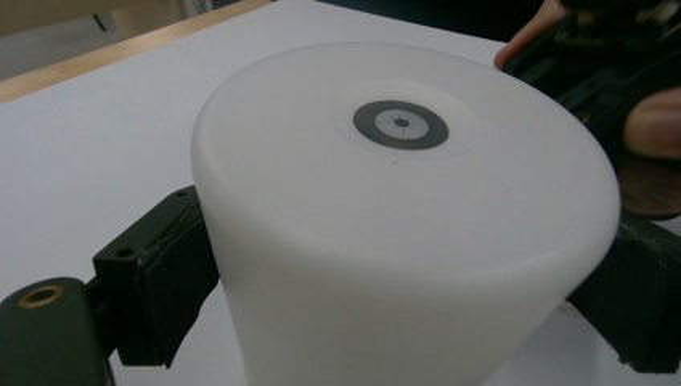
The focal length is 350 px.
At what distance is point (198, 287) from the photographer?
0.262 feet

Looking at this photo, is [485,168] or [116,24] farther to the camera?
[116,24]

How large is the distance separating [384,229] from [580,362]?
0.168 meters

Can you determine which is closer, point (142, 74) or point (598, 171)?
point (598, 171)

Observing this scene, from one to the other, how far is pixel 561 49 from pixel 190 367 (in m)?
0.207

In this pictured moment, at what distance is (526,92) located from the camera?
78 millimetres

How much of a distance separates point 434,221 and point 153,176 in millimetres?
225

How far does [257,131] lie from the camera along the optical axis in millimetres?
63

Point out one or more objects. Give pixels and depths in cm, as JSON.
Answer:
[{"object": "cup", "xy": [402, 224], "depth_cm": 5.1}]

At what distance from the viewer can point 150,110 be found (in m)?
0.285

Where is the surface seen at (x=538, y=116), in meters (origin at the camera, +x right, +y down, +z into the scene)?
(0.041, -0.016, 0.071)

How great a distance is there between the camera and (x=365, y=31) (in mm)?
449

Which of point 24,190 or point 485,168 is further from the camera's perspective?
point 24,190

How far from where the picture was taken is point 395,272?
1.83 inches

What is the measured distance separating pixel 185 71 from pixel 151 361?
32.6cm

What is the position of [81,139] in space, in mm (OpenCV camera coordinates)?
(-188, -39, 251)

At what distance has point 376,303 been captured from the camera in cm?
4.8

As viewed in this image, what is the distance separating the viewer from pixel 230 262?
0.204 ft
